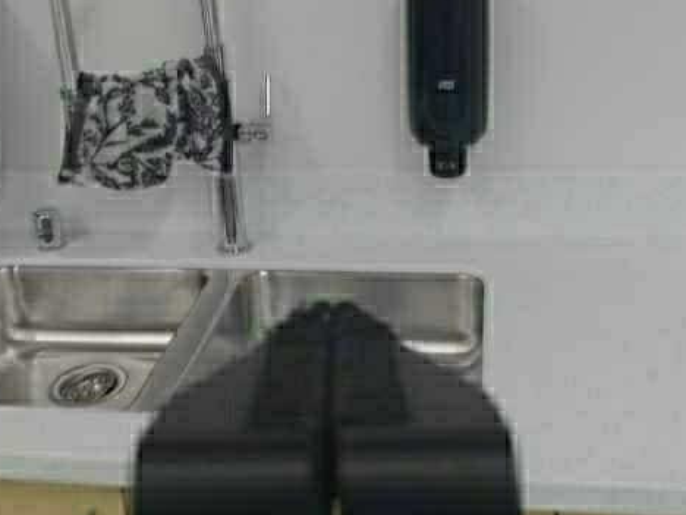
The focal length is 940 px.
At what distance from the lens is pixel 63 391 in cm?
126.9

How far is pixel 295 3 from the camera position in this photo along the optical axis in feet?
4.029

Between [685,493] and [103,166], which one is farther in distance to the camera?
[103,166]

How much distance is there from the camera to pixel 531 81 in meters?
1.219

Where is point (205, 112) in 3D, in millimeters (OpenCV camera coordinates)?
(-174, -184, 1198)

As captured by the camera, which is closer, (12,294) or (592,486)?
(592,486)

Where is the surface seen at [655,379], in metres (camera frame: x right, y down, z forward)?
(0.320, 0.125, 0.953)

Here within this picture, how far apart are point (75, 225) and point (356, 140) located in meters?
0.444

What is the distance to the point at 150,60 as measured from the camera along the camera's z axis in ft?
4.258

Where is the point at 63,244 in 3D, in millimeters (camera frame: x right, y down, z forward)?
(-404, -19, 1370)

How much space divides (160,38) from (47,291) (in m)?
0.386

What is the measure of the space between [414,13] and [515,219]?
1.060 ft

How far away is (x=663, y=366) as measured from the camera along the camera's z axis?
97.5 centimetres

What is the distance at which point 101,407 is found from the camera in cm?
122.9

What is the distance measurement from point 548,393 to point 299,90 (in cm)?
55.8

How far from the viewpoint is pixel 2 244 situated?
1.391 m

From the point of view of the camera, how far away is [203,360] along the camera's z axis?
1.097 metres

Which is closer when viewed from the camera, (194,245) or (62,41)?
(62,41)

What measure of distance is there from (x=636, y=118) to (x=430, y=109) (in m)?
0.278

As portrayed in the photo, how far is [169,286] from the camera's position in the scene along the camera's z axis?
4.251 ft

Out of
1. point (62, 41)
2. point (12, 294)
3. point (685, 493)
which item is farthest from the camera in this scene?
point (12, 294)

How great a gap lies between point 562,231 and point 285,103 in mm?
417

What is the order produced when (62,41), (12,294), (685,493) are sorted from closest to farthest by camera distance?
(685,493) < (62,41) < (12,294)
